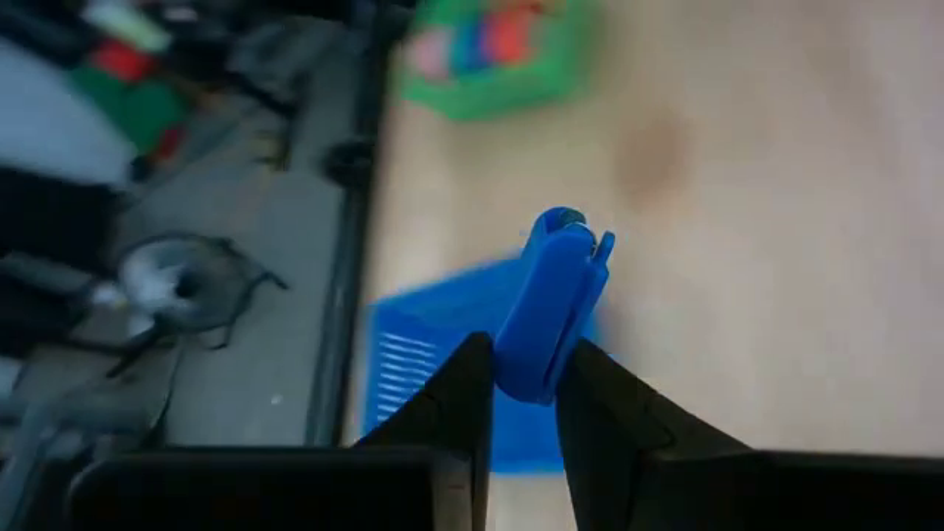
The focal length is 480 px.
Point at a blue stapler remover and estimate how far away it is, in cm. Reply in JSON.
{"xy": [565, 272], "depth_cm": 9.1}
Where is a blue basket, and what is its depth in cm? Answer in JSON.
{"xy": [424, 319], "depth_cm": 33.8}
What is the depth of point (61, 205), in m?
3.63
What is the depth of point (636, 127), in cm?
31.9
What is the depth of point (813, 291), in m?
0.23
